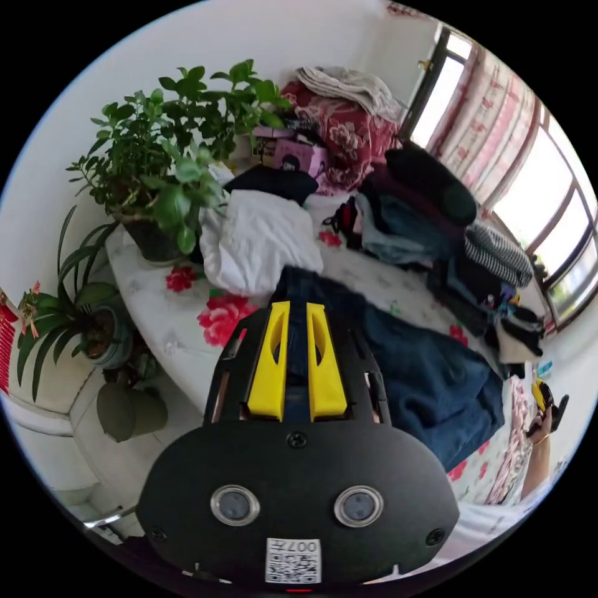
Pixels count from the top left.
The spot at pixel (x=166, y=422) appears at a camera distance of 78.5 centimetres.
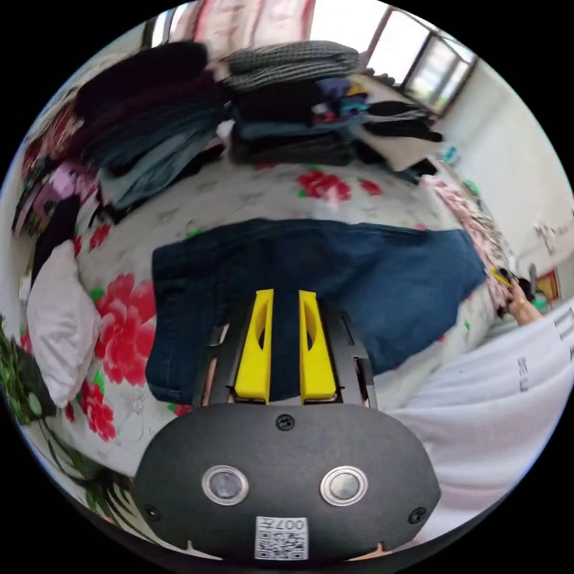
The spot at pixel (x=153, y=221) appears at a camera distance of 28.6 centimetres.
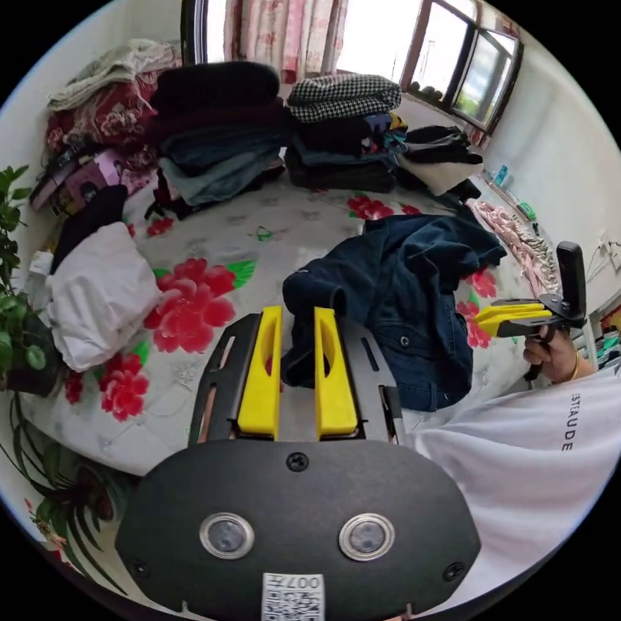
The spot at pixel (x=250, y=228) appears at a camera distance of 45.0 centimetres.
